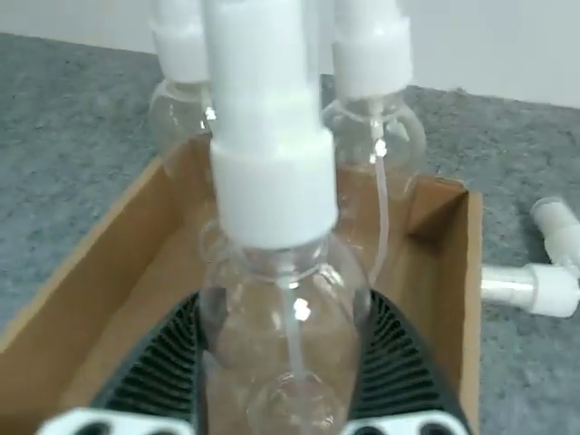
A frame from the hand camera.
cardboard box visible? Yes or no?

yes

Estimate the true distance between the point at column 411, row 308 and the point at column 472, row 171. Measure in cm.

11.0 cm

